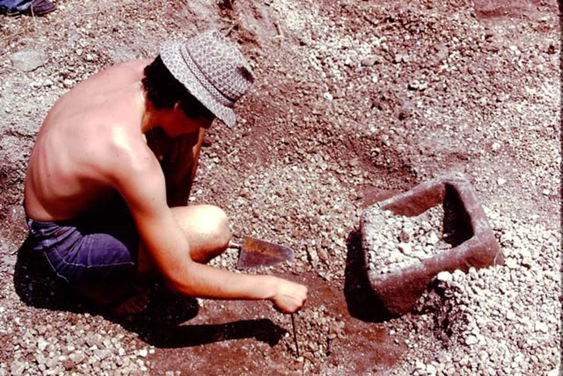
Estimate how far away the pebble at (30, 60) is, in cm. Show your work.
Opposite edges: (11, 62), (46, 56)
Real span: about 19.4 cm
Apparent span = sqrt((46 - 11)^2 + (62 - 56)^2) = 36 px
Focal length: about 610 px
Depth = focal length * real span / apparent span = 610 * 19.4 / 36 = 328.7 cm
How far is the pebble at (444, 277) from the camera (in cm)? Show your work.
Opposite edges: (436, 276), (452, 277)
Real span: about 6.5 cm
Apparent span = sqrt((452 - 436)^2 + (277 - 276)^2) = 16 px
Depth = focal length * real span / apparent span = 610 * 6.5 / 16 = 247.8 cm
